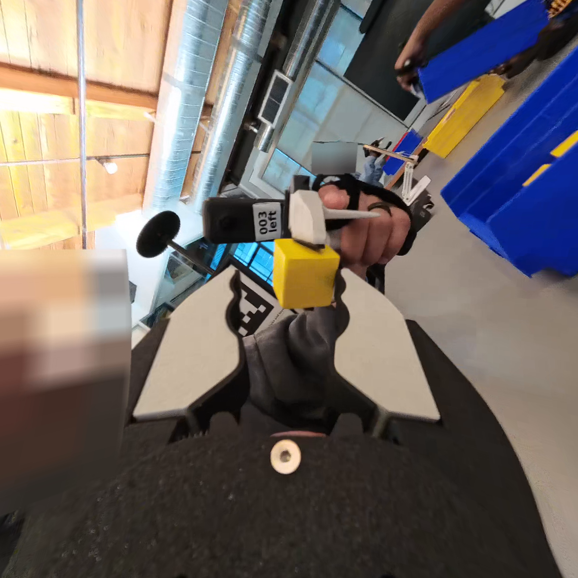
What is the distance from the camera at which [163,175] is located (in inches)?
113.57

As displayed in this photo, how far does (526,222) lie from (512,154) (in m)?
0.214

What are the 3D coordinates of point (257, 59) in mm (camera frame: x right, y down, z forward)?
(-368, -2657, 2806)

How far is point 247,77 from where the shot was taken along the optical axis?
9.456 ft

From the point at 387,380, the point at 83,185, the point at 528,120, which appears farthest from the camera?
the point at 83,185

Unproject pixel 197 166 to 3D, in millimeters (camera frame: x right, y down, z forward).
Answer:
(-1317, -1754, 3485)

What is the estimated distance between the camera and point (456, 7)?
0.680 meters

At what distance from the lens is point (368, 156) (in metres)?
2.090

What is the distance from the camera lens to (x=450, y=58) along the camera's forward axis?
68.0cm

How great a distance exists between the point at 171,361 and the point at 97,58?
3359mm

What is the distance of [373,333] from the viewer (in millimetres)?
85

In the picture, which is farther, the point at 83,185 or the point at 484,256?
the point at 83,185

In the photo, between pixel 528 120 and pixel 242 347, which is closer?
pixel 242 347

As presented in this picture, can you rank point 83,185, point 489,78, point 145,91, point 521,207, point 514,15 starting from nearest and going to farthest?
point 521,207
point 514,15
point 489,78
point 83,185
point 145,91

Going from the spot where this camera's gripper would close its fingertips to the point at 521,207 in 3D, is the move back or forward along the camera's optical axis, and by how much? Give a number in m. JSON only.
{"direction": "forward", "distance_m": 0.066}

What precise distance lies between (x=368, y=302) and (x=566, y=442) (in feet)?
0.641

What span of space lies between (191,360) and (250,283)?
2.324 ft

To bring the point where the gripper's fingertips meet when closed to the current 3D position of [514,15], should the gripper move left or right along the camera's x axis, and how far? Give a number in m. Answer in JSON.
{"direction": "right", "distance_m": 0.582}

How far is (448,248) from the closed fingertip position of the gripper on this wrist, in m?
0.467

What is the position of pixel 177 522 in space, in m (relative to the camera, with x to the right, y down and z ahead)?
(-0.019, 0.039, 0.041)

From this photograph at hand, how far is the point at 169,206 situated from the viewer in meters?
3.326

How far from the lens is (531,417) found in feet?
0.625

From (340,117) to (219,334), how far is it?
18.106 feet

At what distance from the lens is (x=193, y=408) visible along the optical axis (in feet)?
0.202

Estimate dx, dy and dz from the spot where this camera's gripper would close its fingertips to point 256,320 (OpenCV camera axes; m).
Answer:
(-0.102, 0.111, 0.631)

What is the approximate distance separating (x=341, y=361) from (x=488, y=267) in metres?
0.380

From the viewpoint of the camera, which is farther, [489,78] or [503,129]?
[489,78]
